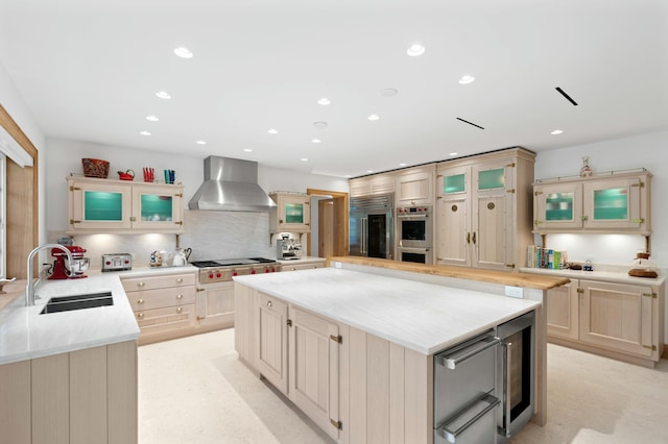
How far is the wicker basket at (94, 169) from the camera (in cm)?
373.6
